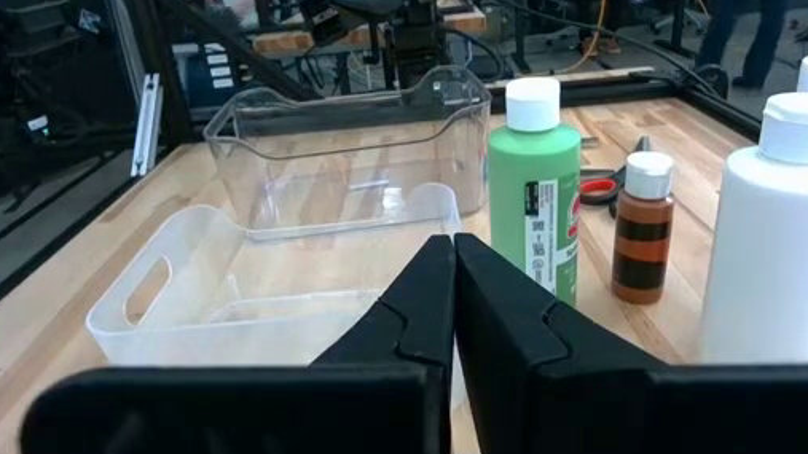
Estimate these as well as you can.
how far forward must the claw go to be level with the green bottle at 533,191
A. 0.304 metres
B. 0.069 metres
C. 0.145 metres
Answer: C
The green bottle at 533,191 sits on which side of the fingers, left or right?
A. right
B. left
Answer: A
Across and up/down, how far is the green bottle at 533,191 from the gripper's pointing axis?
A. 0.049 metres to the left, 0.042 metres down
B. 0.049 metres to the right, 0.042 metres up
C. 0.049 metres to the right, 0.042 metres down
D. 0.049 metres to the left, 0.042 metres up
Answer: C
